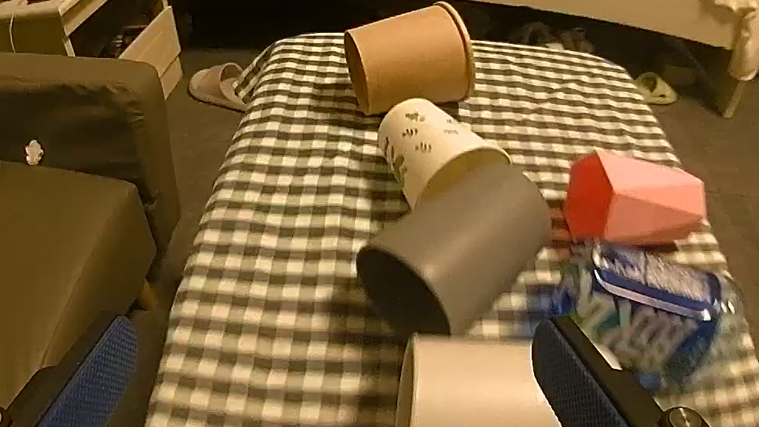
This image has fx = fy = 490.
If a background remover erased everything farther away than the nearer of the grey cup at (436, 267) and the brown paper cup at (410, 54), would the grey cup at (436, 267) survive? Yes.
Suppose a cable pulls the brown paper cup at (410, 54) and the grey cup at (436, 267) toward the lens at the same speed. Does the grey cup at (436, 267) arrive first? Yes.
